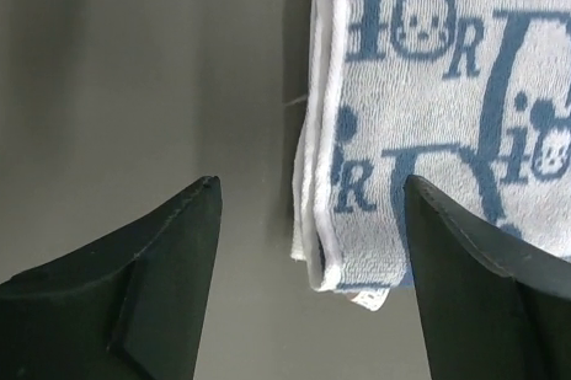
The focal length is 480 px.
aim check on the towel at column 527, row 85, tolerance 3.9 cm no
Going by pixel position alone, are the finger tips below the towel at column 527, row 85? Yes.
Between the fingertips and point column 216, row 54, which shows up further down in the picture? In the picture, the fingertips appear further down.
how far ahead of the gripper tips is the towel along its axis It's 5.8 cm.
